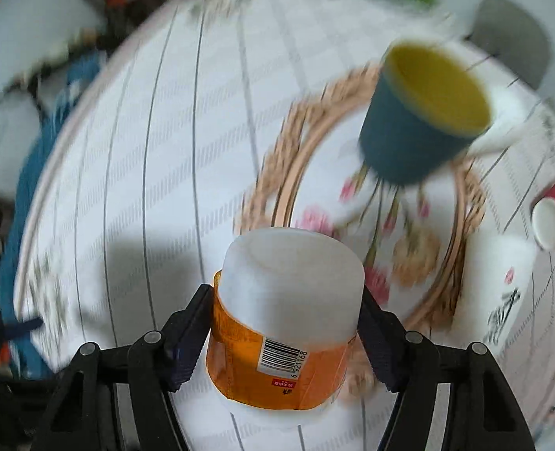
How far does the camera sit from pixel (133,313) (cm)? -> Approximately 20.3 cm
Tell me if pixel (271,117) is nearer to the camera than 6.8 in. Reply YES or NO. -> NO
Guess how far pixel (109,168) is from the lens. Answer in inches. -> Approximately 9.4 in
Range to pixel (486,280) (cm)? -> Approximately 13.6 cm
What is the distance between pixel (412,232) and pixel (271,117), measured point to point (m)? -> Approximately 0.174 m
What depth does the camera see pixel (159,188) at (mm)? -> Approximately 224 mm
